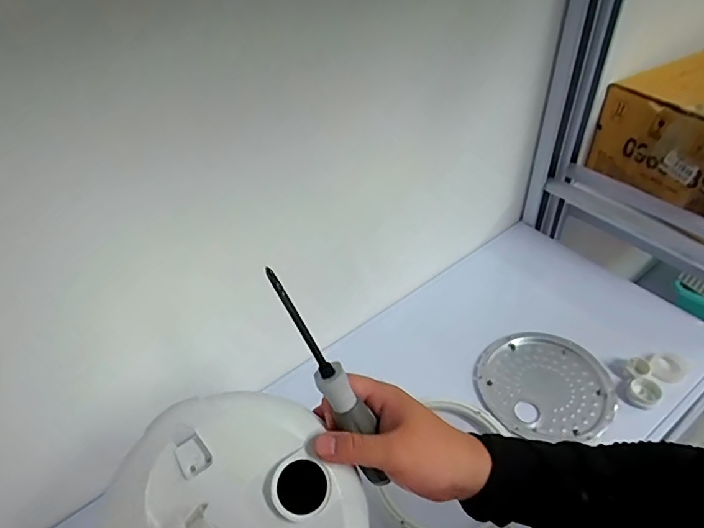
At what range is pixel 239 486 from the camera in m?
0.369

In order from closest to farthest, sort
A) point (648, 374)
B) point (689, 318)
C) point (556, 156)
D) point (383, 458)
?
point (383, 458) < point (648, 374) < point (689, 318) < point (556, 156)

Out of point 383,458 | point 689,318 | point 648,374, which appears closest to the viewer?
point 383,458

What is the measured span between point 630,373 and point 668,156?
426 mm

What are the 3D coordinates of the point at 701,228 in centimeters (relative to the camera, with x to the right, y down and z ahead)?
(57.6, -5.9, 81.6)

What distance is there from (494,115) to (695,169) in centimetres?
35.4

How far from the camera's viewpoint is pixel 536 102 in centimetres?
86.4

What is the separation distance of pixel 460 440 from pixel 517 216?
74.0 centimetres

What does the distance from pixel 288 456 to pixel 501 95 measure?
2.473 ft

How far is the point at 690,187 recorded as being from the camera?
2.904 ft

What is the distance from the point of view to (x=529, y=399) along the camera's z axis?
70.8cm

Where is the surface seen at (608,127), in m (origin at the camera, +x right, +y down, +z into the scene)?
(0.535, -0.286, 1.028)

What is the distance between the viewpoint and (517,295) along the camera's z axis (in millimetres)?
890

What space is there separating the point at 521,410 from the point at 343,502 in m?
0.396

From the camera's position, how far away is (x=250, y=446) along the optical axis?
1.240 ft

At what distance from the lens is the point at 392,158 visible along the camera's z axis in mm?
1052

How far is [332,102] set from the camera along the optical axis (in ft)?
3.491

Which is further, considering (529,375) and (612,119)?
(612,119)

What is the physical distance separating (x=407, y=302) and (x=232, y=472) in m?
0.568

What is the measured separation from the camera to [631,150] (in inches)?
37.59

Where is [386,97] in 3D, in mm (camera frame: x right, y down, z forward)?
(72, -349, 1014)

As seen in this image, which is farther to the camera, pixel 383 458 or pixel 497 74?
pixel 497 74
